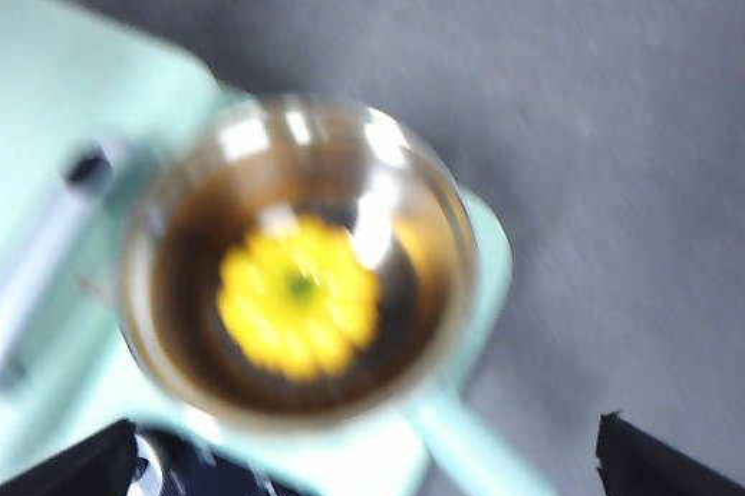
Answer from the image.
The forward offset of the pumpkin at pixel (x=299, y=297) from the gripper's fingertips along the gripper's axis is 0.178 metres.
To line up with the pumpkin at pixel (x=299, y=297), the gripper must shift left.
